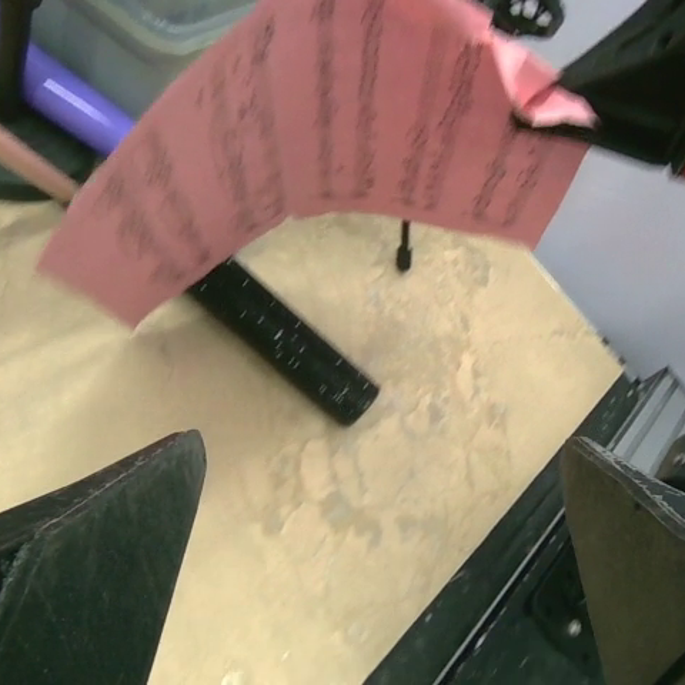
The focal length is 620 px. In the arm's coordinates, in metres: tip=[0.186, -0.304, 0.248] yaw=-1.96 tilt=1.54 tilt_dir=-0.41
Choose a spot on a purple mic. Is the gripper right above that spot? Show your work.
Purple mic: at (62, 96)
Where the gripper would land: (154, 657)
Error right in the picture: about -0.154 m
Error up in the picture: about 0.305 m
Picture right, in the arm's axes = (cos(yaw), sin(yaw)) = (cos(-1.96), sin(-1.96)) = (-0.379, -0.925)
Picture up, in the arm's axes = (-sin(yaw), cos(yaw)) = (0.925, -0.379)
Move = error right * picture right + error up * picture up = -0.154 * (-0.379, -0.925) + 0.305 * (0.925, -0.379) = (0.340, 0.027) m
Goal = tip + move = (0.186, -0.304) + (0.340, 0.027) = (0.526, -0.277) m
Length of the move = sqrt(0.340^2 + 0.027^2) = 0.341 m
Lined up (within 0.02 m)? 0.341 >= 0.02, so no
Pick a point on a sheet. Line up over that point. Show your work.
Sheet: at (338, 113)
Where the gripper would land: (154, 657)
Error right in the picture: about -0.013 m (as if seen from straight overhead; perspective puts the point's pixel right of the landing spot)
Error up in the picture: about 0.189 m
Picture right, in the arm's axes = (cos(yaw), sin(yaw)) = (cos(-1.96), sin(-1.96)) = (-0.379, -0.925)
Picture up, in the arm's axes = (-sin(yaw), cos(yaw)) = (0.925, -0.379)
Move = error right * picture right + error up * picture up = -0.013 * (-0.379, -0.925) + 0.189 * (0.925, -0.379) = (0.180, -0.060) m
Goal = tip + move = (0.186, -0.304) + (0.180, -0.060) = (0.366, -0.364) m
Length of the move = sqrt(0.180^2 + (-0.060)^2) = 0.190 m
Lined up before moving (within 0.02 m)? 0.190 >= 0.02, so no
